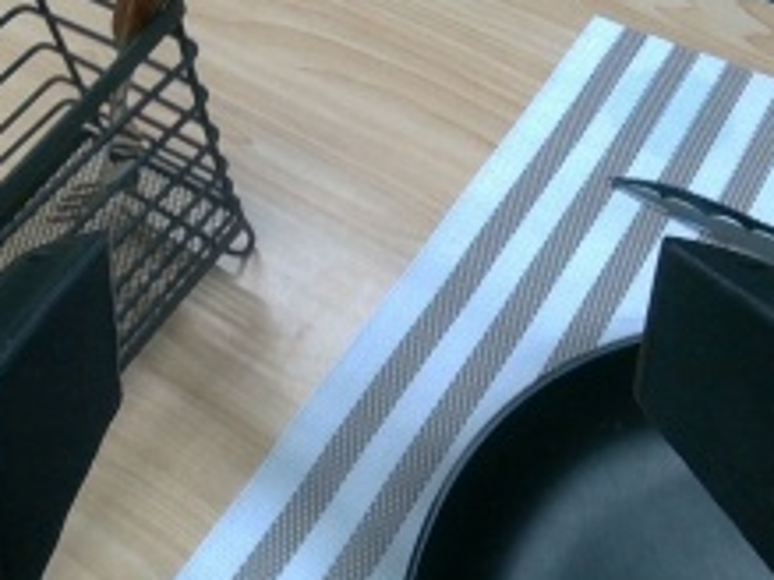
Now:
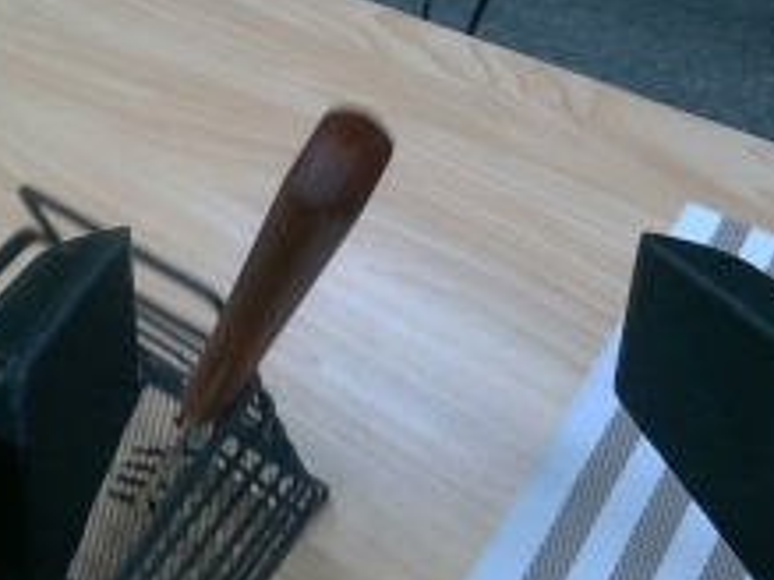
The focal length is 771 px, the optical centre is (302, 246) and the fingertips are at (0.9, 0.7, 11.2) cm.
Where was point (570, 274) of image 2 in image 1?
[486, 72]
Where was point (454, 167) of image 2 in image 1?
out of view
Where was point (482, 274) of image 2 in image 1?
[405, 72]
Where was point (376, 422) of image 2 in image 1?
[300, 188]
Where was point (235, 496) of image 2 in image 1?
[159, 239]
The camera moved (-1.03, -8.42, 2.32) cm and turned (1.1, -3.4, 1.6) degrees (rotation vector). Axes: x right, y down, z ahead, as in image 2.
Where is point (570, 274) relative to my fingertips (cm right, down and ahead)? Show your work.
Match in image 1: (486, 72)
Lens distortion: small
Without the rotation = (486, 72) rotated by (-1.1, 3.4, -1.6) degrees = (529, 79)
Shift in y = 79 − 274 = -195 px
Pixels from centre = 79 − 246 = -167 px
Depth = (focal length × move down − pixels from centre × move ahead) / shift = (771 × (-8.42) − (-167) × 2.32) / (-195) = (-6491.82 − (-387.44)) / (-195) = -6104.38 / (-195) = 31.3 cm
Right of the camera = (x − centre x) × depth / focal length = (570 − 302) × 31.3 / 771 = 10.9 cm
Down from the camera = (y − centre y) × depth / focal length = (274 − 246) × 31.3 / 771 = 1.1 cm
From the fingertips = (right, down, depth) − fingertips = (10.9, 1.1, 31.3) − (0.9, 0.7, 11.2) = (10.0, 0.4, 20.1) cm
Is that point where the fingertips would close? no
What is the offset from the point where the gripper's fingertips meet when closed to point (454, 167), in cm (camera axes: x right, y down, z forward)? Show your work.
Match in image 1: out of view, so can't triangulate
Depth by eye ≈ 34.9 cm
Right of the camera = (x − centre x) × depth / focal length = (454 − 302) × 34.9 / 771 = 6.9 cm
Down from the camera = (y − centre y) × depth / focal length = (167 − 246) × 34.9 / 771 = -3.6 cm
From the fingertips = (right, down, depth) − fingertips = (6.9, -3.6, 34.9) − (0.9, 0.7, 11.2) = (6.0, -4.3, 23.7) cm
Is that point where the fingertips would close? no
